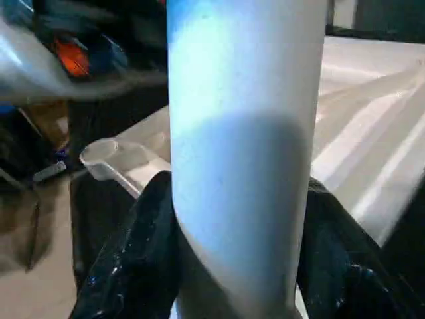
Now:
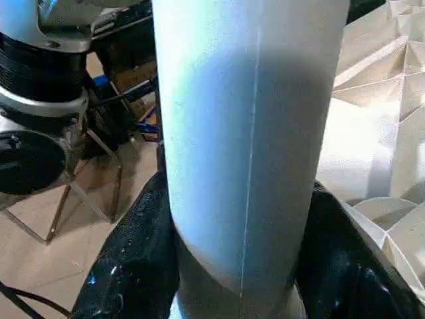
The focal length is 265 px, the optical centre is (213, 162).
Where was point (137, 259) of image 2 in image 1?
on the gripper
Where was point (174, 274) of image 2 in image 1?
on the gripper
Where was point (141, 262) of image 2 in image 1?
on the gripper
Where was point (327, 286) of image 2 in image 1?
on the gripper
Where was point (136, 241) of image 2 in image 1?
on the gripper
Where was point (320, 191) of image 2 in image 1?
on the gripper
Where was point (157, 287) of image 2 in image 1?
on the gripper
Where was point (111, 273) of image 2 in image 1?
on the gripper
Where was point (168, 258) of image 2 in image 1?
on the gripper
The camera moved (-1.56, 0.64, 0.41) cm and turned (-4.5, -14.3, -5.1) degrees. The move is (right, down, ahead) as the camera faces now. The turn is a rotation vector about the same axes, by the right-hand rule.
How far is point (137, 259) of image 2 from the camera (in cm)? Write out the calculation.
Same point in image 1: it moves with the camera, so can't triangulate
Depth by eye: about 5.8 cm
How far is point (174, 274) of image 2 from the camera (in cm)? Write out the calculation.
Same point in image 1: it moves with the camera, so can't triangulate
Depth by eye: about 7.3 cm
